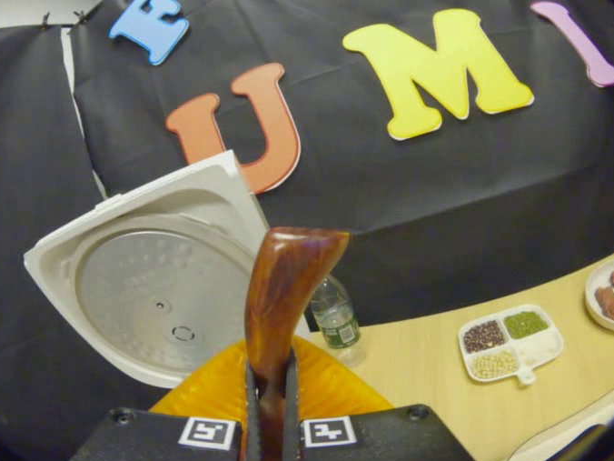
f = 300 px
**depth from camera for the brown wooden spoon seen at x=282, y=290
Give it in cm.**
Approximately 9.9 cm

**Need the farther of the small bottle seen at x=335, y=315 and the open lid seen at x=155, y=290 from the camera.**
The small bottle

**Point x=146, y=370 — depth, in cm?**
Approximately 21.8 cm

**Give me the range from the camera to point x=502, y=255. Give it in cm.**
Approximately 52.4 cm

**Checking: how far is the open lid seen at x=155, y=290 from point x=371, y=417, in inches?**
Approximately 7.0 in

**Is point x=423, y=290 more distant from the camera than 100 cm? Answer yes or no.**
No

